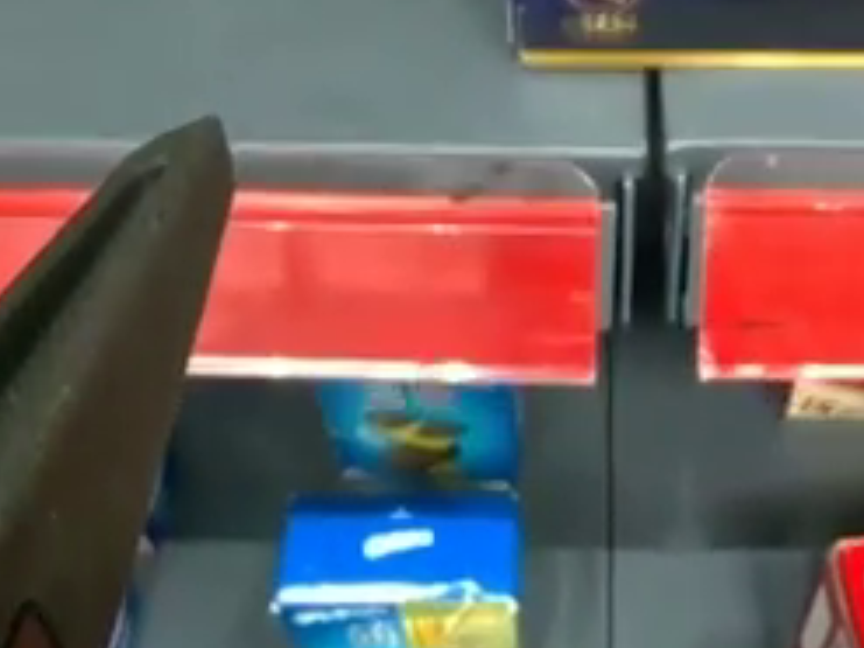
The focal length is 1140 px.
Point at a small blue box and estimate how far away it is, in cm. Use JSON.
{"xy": [404, 565], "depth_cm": 45.2}
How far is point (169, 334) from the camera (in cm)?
10.3
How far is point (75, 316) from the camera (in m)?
0.091
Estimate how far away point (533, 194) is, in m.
0.222
